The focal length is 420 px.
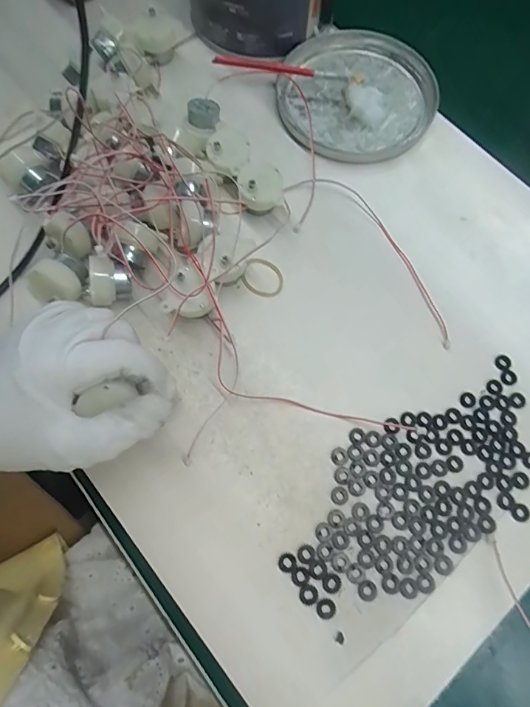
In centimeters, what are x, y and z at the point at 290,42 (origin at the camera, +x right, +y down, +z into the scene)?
(2.2, -26.3, 35.7)

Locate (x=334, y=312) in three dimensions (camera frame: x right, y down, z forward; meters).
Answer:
(0.049, -0.029, 0.301)

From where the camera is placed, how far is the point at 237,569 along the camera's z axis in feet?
0.792

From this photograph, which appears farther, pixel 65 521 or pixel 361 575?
pixel 65 521

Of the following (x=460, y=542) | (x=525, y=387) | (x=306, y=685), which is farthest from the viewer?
(x=525, y=387)

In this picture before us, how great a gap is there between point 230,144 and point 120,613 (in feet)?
1.174

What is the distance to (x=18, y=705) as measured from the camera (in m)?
0.189

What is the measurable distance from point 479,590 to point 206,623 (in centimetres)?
15.6

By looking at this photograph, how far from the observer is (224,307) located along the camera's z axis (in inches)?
11.50

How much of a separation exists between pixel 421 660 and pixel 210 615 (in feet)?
0.387

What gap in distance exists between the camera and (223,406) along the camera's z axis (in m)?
0.268

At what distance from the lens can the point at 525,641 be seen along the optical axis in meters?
0.235

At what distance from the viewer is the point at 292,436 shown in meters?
0.269

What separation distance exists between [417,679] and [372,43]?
47.3 centimetres

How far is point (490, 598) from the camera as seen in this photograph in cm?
24.0

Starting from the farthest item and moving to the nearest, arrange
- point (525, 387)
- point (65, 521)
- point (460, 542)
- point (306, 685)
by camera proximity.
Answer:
point (65, 521), point (525, 387), point (460, 542), point (306, 685)

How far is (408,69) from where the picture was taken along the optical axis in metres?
0.370

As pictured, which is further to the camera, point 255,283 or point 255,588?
point 255,283

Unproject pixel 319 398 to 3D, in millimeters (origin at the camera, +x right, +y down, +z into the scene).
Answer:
(36, 29, 277)

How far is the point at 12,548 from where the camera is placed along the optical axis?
0.340 meters

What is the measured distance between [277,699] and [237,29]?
466 millimetres

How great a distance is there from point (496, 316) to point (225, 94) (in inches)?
10.40

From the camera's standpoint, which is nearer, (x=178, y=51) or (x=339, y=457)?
(x=339, y=457)
